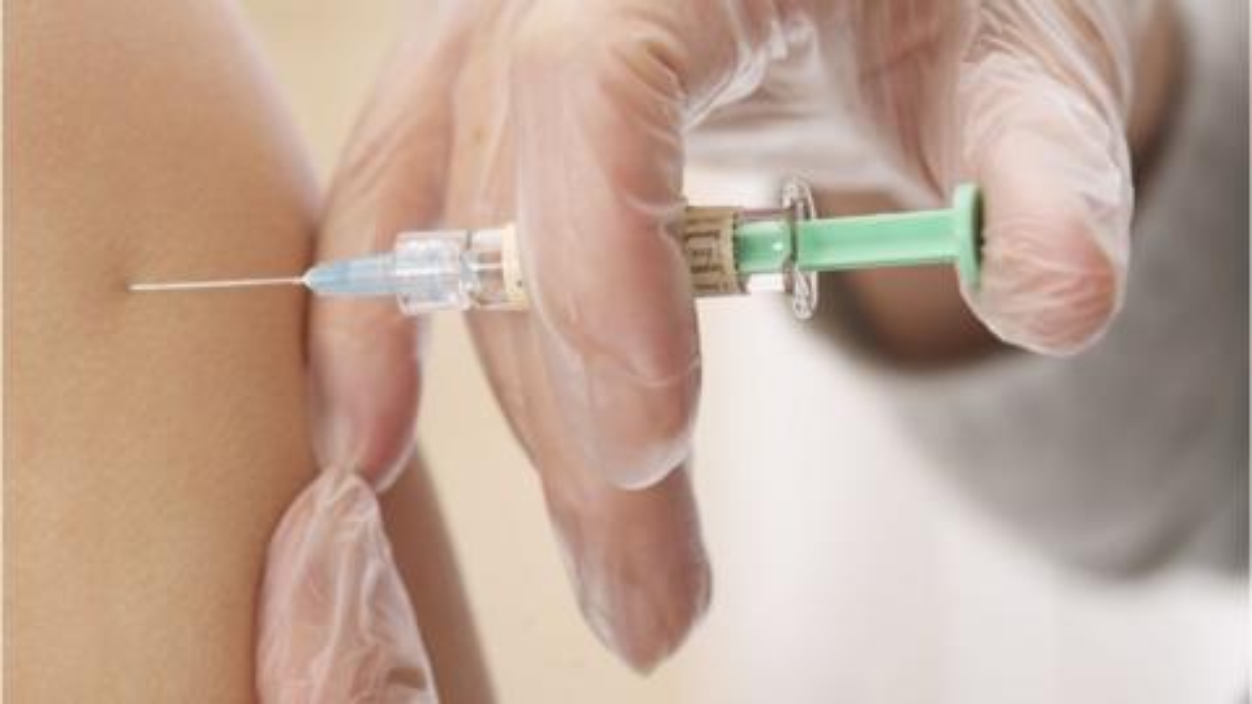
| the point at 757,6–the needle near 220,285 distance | 7.6 cm |
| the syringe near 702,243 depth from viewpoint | 22.6 cm |
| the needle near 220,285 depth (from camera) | 24.7 cm |
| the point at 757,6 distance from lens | 24.6 cm |
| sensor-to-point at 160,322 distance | 24.1 cm |
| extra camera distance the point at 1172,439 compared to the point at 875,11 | 8.8 cm |
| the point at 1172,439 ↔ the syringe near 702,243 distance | 15.6 cm |
